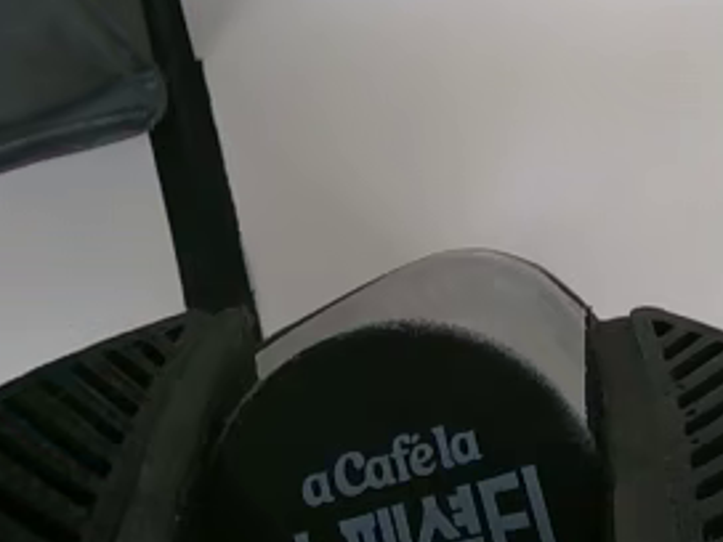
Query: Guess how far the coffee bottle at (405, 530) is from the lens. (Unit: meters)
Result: about 0.094 meters
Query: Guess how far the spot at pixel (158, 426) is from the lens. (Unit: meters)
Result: about 0.099 meters
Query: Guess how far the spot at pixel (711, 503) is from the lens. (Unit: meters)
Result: about 0.081 meters
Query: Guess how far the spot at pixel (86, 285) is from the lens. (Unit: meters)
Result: about 0.305 meters
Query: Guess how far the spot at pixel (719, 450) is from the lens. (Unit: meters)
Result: about 0.089 meters
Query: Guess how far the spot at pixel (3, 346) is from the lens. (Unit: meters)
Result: about 0.304 meters
